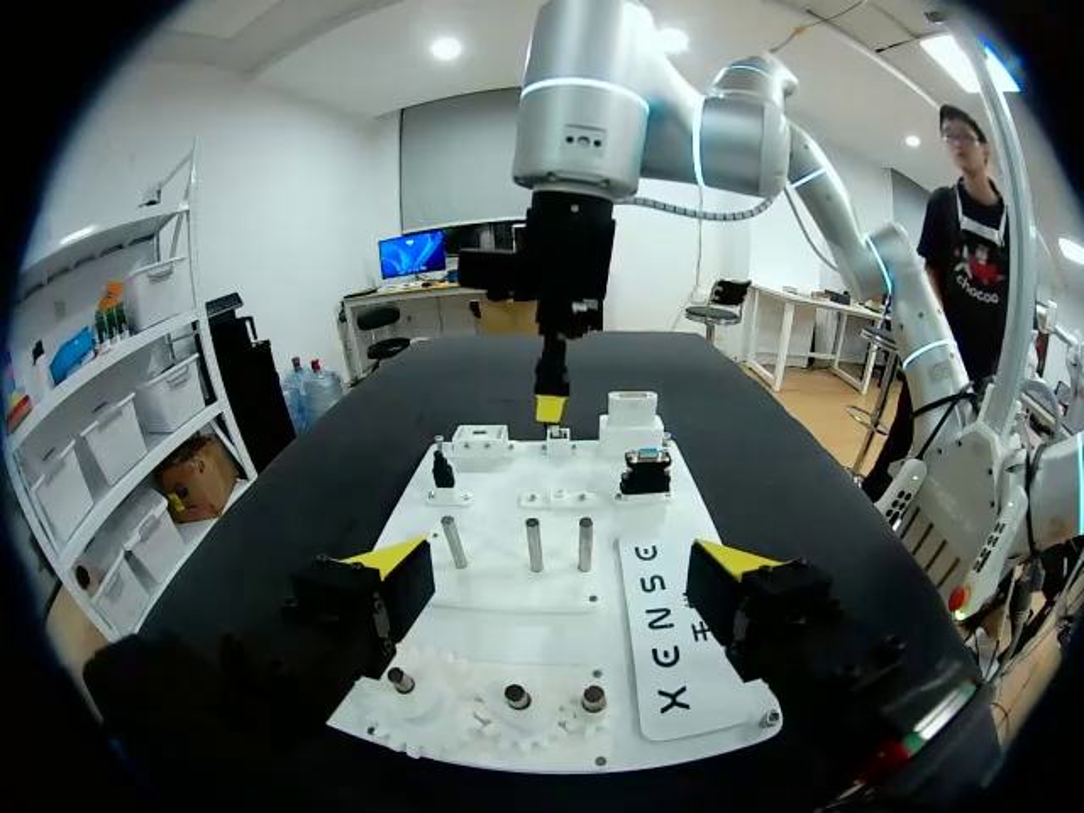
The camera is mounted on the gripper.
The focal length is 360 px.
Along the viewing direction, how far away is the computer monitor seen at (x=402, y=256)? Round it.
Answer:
~257 cm
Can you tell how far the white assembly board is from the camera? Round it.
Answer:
~17 cm
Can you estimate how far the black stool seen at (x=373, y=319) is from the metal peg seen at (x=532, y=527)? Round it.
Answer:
~226 cm
